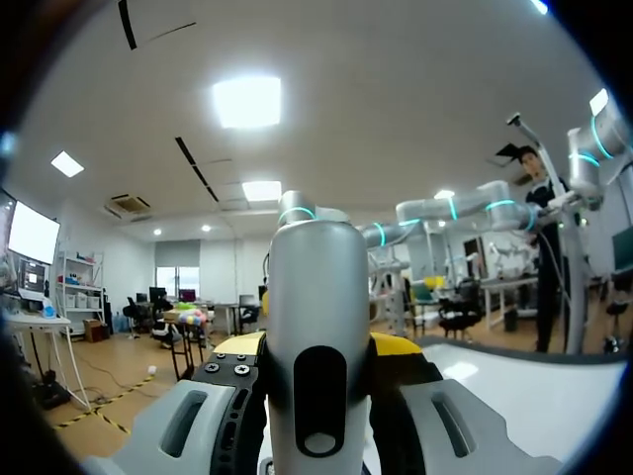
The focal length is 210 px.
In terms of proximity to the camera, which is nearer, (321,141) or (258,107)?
(258,107)

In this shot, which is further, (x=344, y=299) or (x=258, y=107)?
(x=258, y=107)

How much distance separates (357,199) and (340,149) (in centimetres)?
150.6

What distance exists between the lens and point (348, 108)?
175.2 cm

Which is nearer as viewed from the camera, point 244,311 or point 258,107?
point 258,107

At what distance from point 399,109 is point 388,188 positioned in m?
1.820

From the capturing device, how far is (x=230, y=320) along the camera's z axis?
426.0 cm

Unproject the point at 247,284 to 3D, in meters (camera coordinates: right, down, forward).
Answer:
(-1.725, 0.928, 4.638)

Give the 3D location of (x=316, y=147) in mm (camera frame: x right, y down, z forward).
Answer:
(-67, -1174, 2351)

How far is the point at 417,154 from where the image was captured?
251.7 centimetres

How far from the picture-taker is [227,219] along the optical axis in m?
3.978

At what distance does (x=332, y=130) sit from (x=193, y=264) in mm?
4379

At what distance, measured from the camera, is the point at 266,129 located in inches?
75.72

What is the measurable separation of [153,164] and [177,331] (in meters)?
2.930

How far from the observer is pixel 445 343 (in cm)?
59.0

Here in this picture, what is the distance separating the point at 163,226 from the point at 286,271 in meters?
5.035

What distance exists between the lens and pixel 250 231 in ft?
15.479

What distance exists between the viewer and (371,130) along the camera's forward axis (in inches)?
81.59

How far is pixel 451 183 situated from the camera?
3.306 m

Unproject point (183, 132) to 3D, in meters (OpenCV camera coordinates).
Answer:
(-1.460, -1.193, 1.622)

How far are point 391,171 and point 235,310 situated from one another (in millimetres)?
4217

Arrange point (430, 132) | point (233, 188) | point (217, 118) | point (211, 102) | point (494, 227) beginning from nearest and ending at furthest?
point (494, 227) < point (211, 102) < point (217, 118) < point (430, 132) < point (233, 188)

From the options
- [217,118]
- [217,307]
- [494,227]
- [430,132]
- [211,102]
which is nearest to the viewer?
[494,227]
